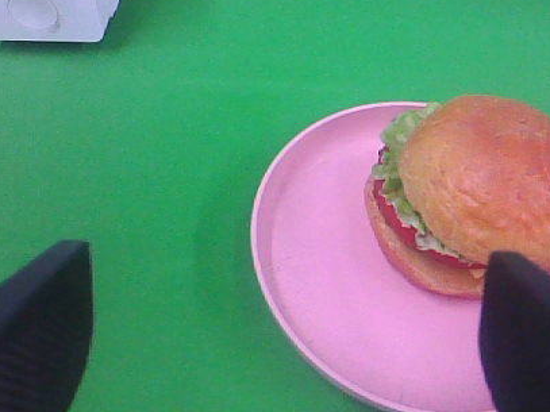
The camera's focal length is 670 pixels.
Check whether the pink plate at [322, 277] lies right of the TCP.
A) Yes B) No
A
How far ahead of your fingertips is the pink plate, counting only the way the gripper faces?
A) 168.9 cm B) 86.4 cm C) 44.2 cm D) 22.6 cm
D
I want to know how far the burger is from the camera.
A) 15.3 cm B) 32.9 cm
B
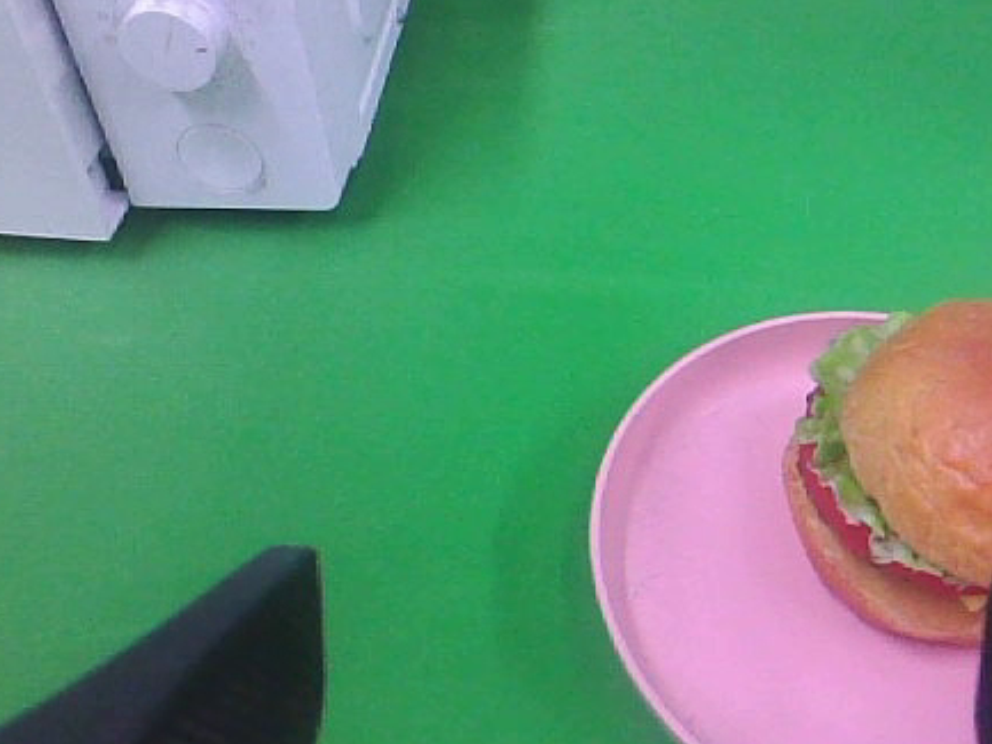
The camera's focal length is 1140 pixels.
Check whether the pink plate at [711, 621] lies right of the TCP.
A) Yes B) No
A
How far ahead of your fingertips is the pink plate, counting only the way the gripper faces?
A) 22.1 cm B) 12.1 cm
A
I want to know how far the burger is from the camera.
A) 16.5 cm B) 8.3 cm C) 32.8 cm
C
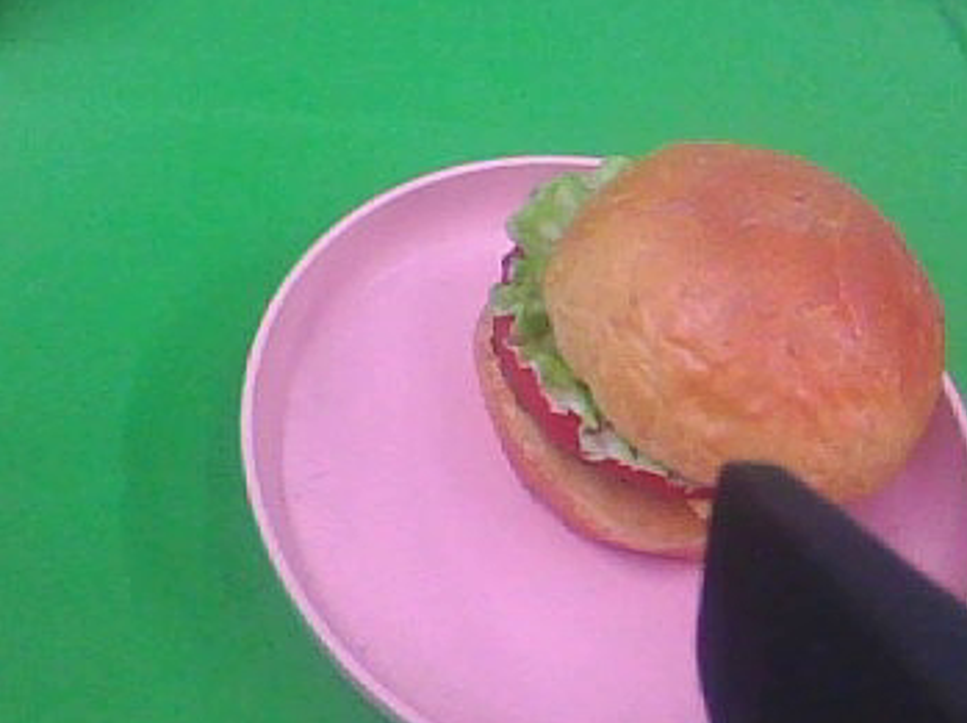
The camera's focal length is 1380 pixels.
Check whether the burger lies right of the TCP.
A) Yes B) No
A
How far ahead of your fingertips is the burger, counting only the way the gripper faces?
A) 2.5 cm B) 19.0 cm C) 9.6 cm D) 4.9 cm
B
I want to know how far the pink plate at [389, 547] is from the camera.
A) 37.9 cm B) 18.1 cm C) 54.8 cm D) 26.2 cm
A
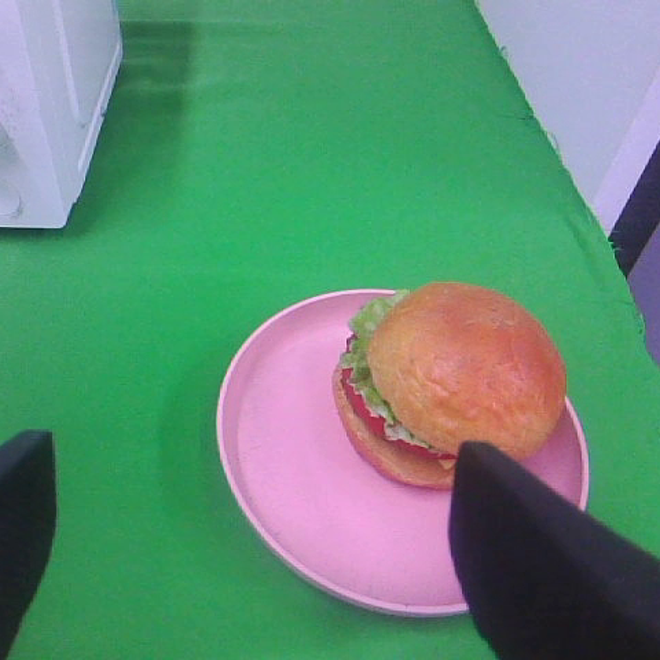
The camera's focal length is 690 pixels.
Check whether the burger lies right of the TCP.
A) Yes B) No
A
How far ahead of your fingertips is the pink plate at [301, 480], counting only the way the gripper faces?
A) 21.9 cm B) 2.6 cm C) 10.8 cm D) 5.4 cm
A
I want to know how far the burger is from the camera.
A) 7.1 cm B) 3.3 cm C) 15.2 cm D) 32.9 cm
D
